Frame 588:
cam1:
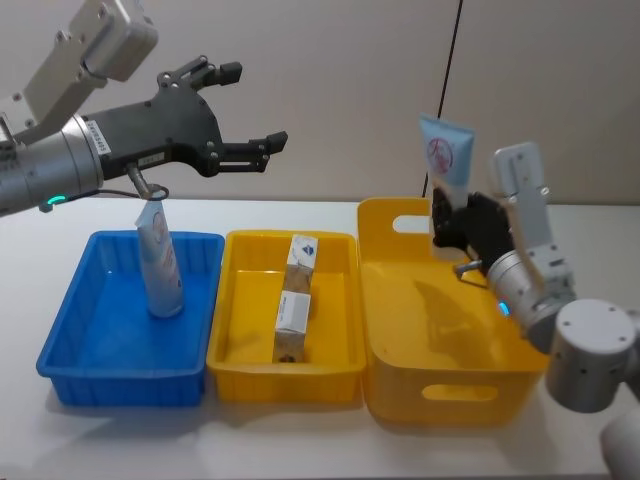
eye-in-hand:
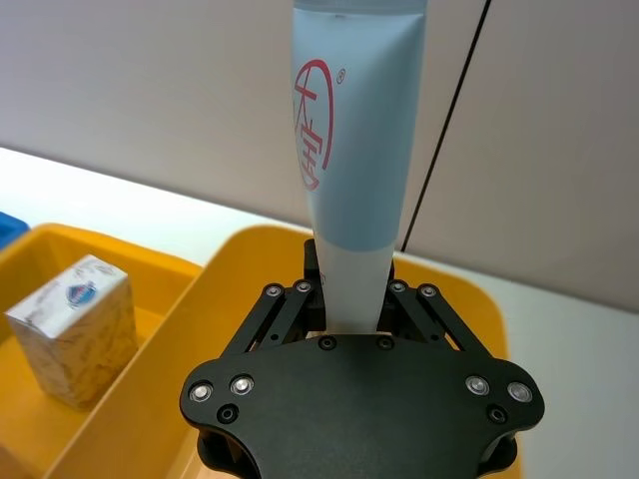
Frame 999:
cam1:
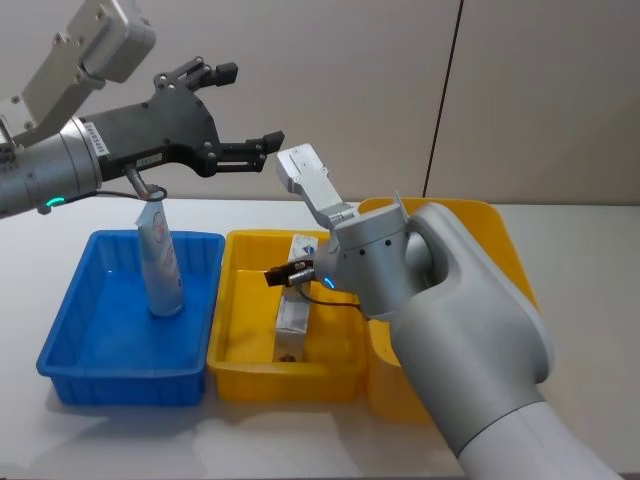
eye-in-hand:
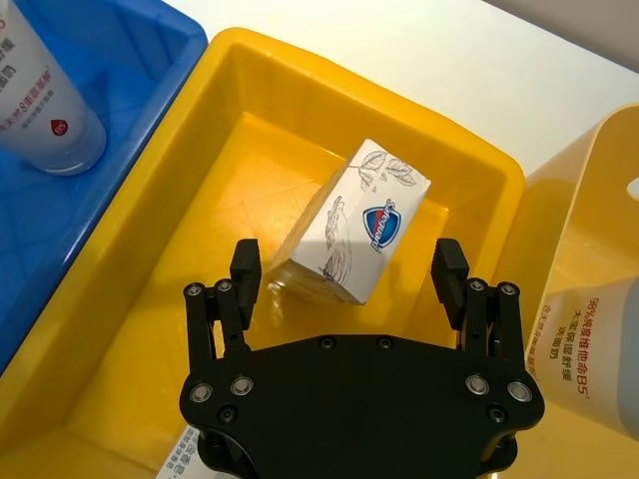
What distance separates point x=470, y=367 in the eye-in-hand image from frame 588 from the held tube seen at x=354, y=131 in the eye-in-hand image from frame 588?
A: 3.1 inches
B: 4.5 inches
A
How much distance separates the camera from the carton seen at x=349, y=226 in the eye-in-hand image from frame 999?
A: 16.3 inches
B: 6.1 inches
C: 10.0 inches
B
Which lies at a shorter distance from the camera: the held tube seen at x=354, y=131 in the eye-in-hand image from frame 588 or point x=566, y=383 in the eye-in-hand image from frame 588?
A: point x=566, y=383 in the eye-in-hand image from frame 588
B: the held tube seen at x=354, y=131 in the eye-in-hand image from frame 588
B
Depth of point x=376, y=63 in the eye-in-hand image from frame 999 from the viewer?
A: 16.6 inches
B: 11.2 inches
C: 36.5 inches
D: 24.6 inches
B
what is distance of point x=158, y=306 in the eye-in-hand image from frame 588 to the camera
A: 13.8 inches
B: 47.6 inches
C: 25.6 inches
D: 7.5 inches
A
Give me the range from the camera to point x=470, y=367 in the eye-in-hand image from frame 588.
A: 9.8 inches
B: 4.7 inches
B
